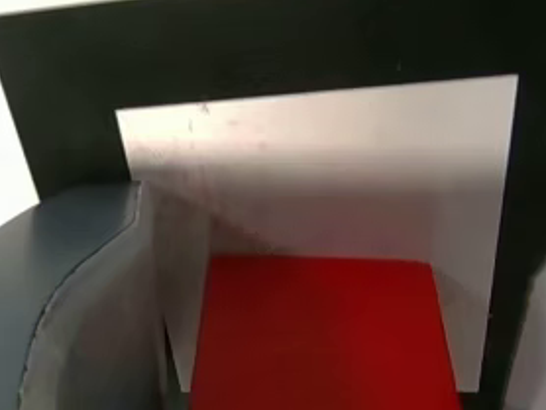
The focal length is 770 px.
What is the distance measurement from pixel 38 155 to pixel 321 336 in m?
0.06

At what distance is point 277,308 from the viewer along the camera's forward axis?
132mm

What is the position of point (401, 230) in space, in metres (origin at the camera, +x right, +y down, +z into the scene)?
(0.022, 0.005, 0.138)

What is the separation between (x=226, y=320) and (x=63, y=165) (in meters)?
0.04

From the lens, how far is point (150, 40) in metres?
0.12

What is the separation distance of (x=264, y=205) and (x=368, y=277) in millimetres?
22

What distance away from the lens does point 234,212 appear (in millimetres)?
137

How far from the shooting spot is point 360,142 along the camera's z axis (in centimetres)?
12.8

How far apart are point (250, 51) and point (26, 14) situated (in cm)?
3.5

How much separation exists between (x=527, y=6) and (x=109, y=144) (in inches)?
2.60

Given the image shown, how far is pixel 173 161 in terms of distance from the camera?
5.15 inches

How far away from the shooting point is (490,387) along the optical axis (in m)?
0.16

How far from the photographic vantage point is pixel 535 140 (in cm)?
12.7

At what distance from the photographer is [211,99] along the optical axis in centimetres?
12.4

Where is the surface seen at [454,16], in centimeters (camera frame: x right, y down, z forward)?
(2.5, -2.6, 11.5)

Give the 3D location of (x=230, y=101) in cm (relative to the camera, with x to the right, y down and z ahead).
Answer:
(-0.7, -1.6, 12.4)

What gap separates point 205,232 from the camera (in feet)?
0.46
